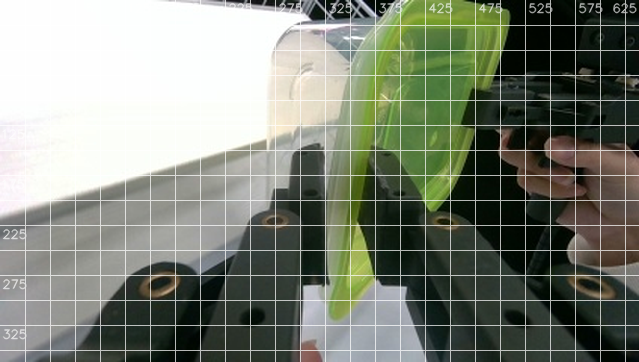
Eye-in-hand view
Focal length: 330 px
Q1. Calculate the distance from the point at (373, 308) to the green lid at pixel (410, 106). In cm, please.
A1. 33.2 cm.

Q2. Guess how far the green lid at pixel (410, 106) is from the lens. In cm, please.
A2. 18.1 cm.

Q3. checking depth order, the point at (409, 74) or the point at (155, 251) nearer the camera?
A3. The point at (409, 74).

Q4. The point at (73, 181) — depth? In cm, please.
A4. 32.2 cm.

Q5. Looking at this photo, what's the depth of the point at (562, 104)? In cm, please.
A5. 18.9 cm.

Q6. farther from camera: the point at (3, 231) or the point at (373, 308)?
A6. The point at (373, 308).

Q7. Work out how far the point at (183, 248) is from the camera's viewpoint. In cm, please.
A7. 34.4 cm.

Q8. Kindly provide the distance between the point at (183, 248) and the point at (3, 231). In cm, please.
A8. 14.4 cm.

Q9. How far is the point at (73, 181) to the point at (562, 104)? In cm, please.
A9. 41.1 cm.

